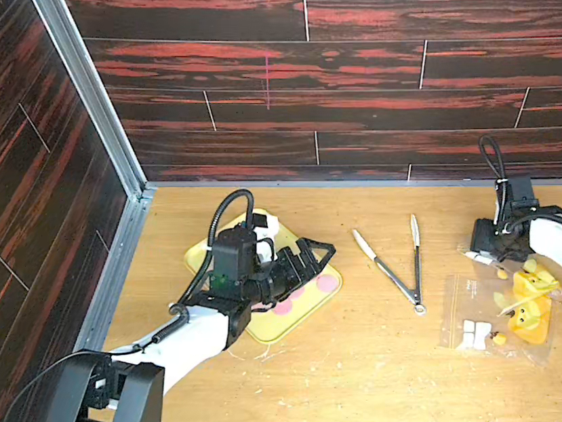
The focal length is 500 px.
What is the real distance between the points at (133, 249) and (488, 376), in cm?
79.4
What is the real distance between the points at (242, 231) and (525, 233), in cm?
44.0
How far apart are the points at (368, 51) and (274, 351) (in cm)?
60.2
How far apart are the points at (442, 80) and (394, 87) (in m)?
0.098
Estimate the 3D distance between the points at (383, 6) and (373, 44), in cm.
6.7
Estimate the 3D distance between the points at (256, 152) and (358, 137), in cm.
24.9
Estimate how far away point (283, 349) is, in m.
0.950
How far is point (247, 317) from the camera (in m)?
0.720
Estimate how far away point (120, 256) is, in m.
1.137
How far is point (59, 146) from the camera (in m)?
0.944
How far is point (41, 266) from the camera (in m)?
0.895
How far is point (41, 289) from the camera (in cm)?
88.9
